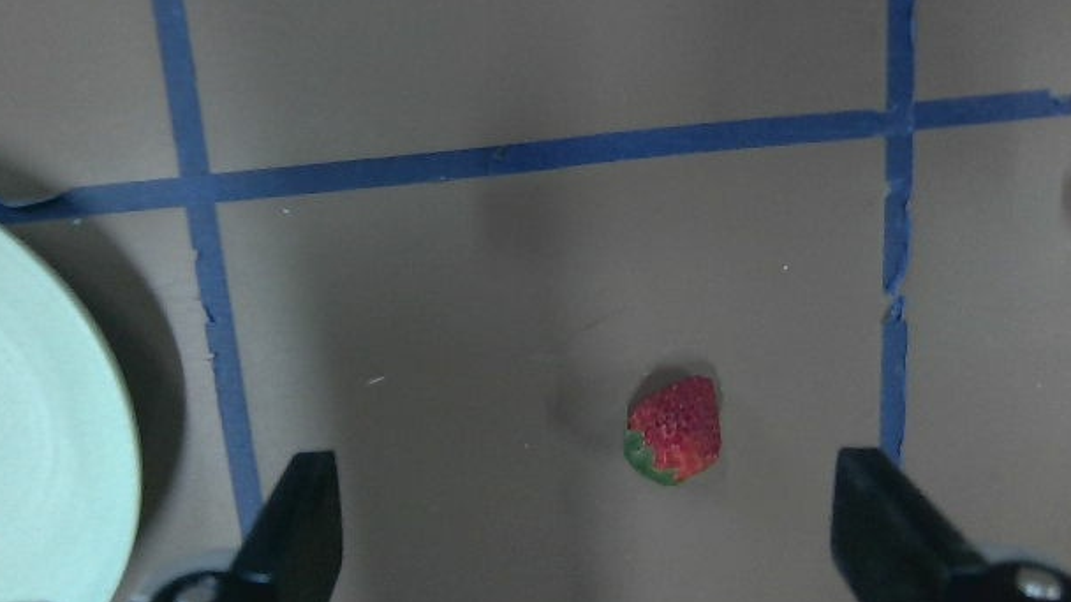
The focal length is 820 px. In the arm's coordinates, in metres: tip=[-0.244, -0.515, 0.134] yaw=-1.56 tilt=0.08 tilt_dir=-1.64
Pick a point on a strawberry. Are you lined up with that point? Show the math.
Strawberry: at (673, 440)
Spot straight below the gripper: (534, 303)
Gap right in the picture ≈ 0.043 m
Gap up in the picture ≈ -0.041 m
Picture right, in the arm's axes = (cos(yaw), sin(yaw)) = (cos(-1.56), sin(-1.56)) = (0.011, -1.000)
Picture up, in the arm's axes = (-sin(yaw), cos(yaw)) = (1.000, 0.011)
Move = gap right * picture right + gap up * picture up = 0.043 * (0.011, -1.000) + (-0.041) * (1.000, 0.011) = (-0.041, -0.043) m
Target = tip + move = (-0.244, -0.515) + (-0.041, -0.043) = (-0.285, -0.558) m
Length of the move = sqrt((-0.041)^2 + (-0.043)^2) = 0.059 m
Lined up (within 0.02 m)? 0.059 >= 0.02, so no
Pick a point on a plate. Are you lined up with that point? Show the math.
Plate: at (43, 446)
Spot straight below the gripper: (534, 303)
Gap right in the picture ≈ -0.169 m
Gap up in the picture ≈ -0.042 m
Picture right, in the arm's axes = (cos(yaw), sin(yaw)) = (cos(-1.56), sin(-1.56)) = (0.011, -1.000)
Picture up, in the arm's axes = (-sin(yaw), cos(yaw)) = (1.000, 0.011)
Move = gap right * picture right + gap up * picture up = -0.169 * (0.011, -1.000) + (-0.042) * (1.000, 0.011) = (-0.044, 0.169) m
Target = tip + move = (-0.244, -0.515) + (-0.044, 0.169) = (-0.288, -0.346) m
Length of the move = sqrt((-0.044)^2 + 0.169^2) = 0.175 m
Lined up (within 0.02 m)? 0.175 >= 0.02, so no
